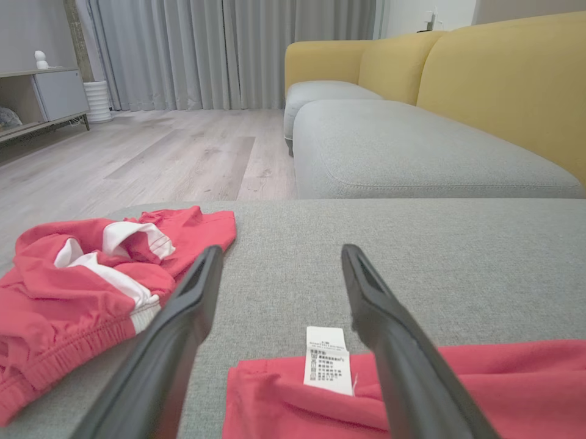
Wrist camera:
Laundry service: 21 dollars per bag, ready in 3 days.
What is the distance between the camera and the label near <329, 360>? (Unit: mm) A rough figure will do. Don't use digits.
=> One hundred seventy-six millimetres.
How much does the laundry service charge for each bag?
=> 21 dollars
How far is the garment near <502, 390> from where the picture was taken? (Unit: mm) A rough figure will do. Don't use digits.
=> One hundred fifty-one millimetres.
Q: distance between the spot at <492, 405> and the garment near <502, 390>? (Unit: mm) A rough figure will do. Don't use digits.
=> Ten millimetres.
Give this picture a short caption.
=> Robot gripper over clothes in a living room
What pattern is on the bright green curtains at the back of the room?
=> The curtains are not green; they are plain grey.
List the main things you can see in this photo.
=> Sofa, clothes, curtains, cabinet, wood floor, gripper fingers
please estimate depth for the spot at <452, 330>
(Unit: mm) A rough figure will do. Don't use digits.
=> Two hundred five millimetres.
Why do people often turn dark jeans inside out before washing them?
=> It helps keep the outer side from fading and wearing.
